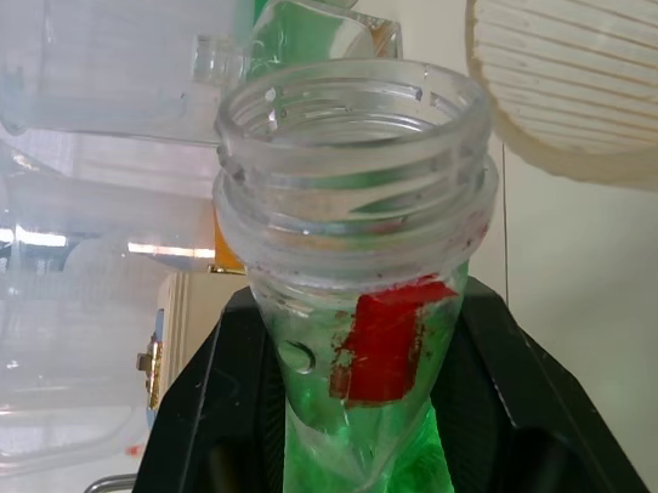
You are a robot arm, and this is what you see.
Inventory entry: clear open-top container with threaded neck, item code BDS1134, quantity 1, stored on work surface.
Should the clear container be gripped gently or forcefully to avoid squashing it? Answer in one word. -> Gently
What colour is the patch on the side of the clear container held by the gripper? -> The patch is red.
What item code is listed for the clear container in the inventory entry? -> The item code listed is BDS1134.
is the spot at (97, 13) behind the spot near (359, 315) depth-wise -> Yes.
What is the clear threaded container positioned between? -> The two black gripper fingers
